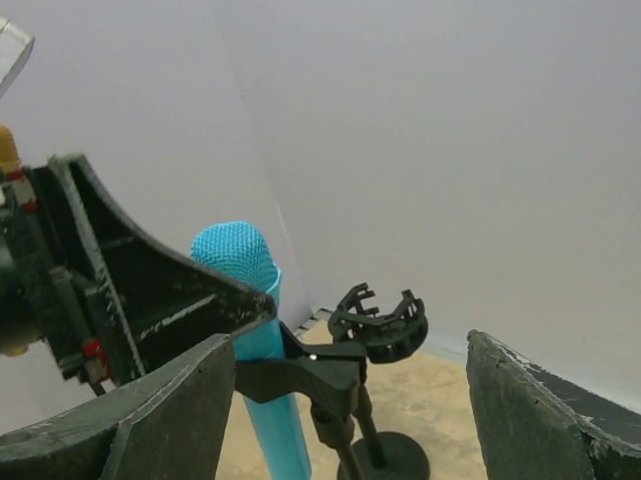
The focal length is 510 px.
Q: In this wrist-cam shot, is the clip at <314, 369> on the left or the right side of the fingers? Answer in a sentence.
A: In the photo, the clip at <314, 369> is found to the left of the gripper.
Q: What forward distance along the gripper's pointing direction separates the fingertips from the clip at <314, 369>? Answer in a sentence.
A: The along-axis distance from the fingertips to the clip at <314, 369> works out to 0.087 m.
